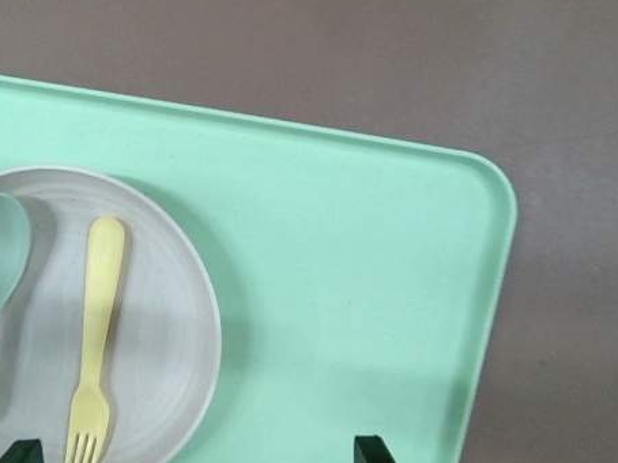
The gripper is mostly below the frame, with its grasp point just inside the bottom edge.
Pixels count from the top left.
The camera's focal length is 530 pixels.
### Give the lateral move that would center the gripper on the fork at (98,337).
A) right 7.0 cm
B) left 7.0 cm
B

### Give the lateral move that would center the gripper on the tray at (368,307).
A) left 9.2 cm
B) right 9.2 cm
B

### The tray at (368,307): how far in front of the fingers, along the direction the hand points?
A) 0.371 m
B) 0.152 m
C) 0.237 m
B

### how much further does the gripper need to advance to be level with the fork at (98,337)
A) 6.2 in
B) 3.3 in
A

